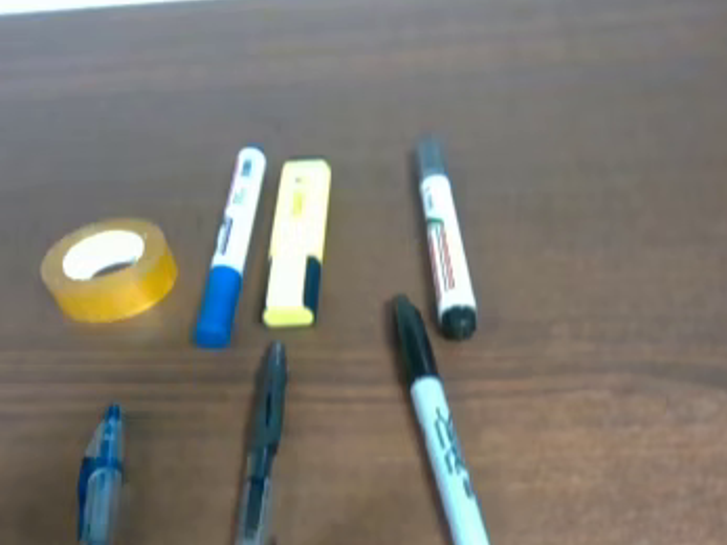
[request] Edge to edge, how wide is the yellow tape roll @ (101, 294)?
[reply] Approx. 53 mm
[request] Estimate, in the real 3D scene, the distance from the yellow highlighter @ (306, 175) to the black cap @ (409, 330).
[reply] Approx. 119 mm
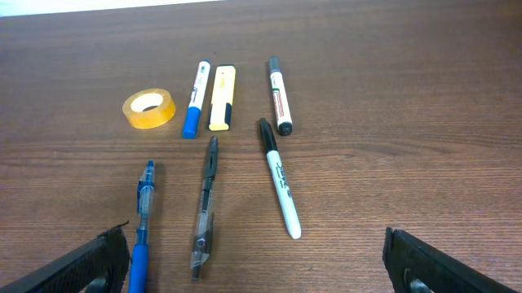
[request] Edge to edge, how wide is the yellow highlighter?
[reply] Approx. 25 mm
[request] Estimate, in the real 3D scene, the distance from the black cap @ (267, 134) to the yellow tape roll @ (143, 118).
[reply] Approx. 143 mm
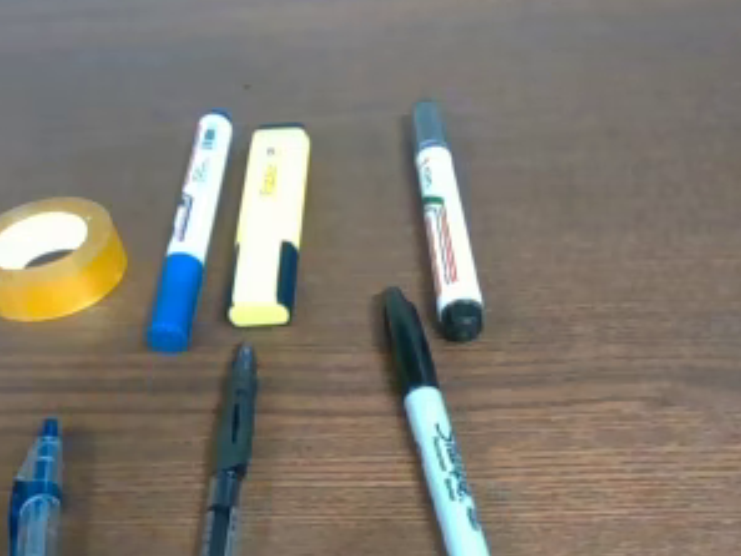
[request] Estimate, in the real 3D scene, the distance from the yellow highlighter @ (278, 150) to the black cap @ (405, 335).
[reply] Approx. 119 mm
